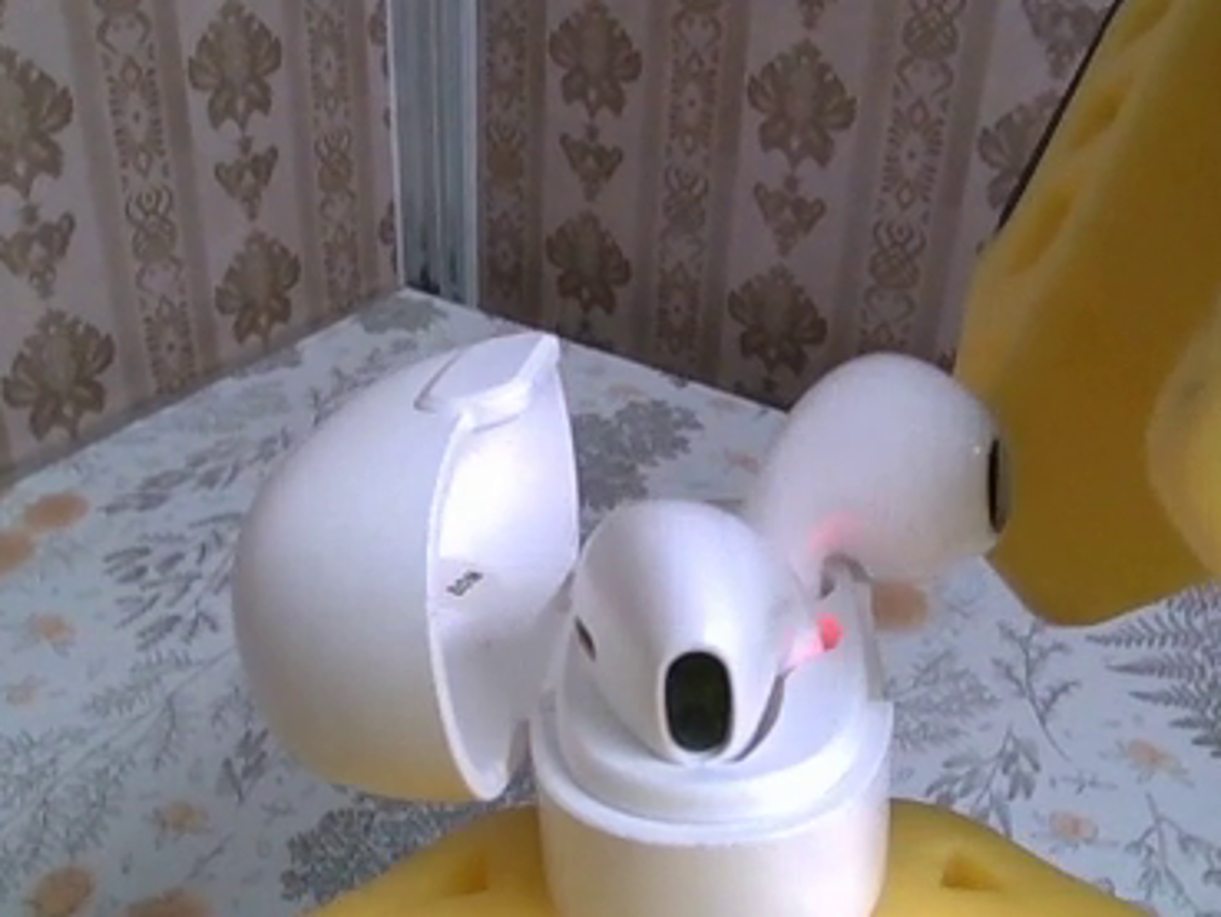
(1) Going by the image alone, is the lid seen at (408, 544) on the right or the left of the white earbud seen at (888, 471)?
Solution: left
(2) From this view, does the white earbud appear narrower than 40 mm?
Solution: Yes.
